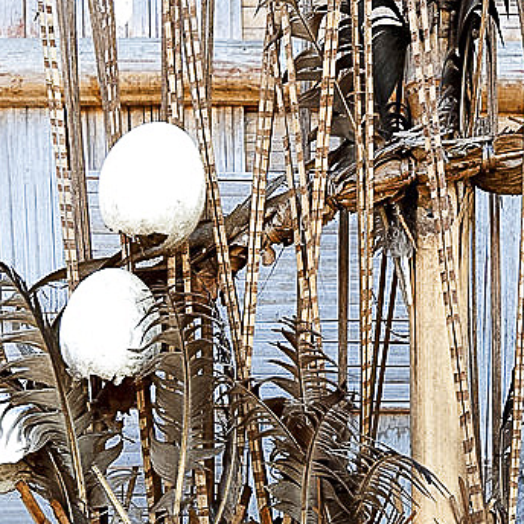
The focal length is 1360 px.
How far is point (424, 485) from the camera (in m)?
0.662
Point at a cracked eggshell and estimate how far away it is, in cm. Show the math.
Position in the image: (153, 183)
Edges: (150, 235), (157, 121)
Span in pixels = sqrt((157 - 150)^2 + (235 - 121)^2) = 114 px
Actual span ≈ 5.2 cm
Depth = focal length * actual span / span in pixels = 1360 * 5.2 / 114 = 62.0 cm
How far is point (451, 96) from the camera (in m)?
0.649
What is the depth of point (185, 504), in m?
0.669
